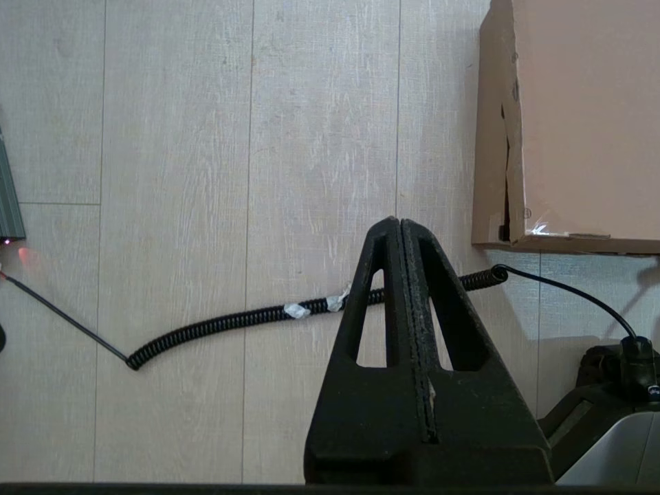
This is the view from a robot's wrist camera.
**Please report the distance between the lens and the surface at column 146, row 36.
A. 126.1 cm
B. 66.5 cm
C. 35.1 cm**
B. 66.5 cm

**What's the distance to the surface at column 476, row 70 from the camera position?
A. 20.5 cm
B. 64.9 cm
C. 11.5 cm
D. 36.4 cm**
B. 64.9 cm

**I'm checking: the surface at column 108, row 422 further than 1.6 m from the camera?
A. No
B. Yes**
A. No

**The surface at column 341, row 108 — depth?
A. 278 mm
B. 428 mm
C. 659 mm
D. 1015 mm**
C. 659 mm

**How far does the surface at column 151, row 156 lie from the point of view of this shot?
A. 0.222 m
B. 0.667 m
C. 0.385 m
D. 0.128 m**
B. 0.667 m

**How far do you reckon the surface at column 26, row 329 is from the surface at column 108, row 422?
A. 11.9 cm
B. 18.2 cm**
B. 18.2 cm

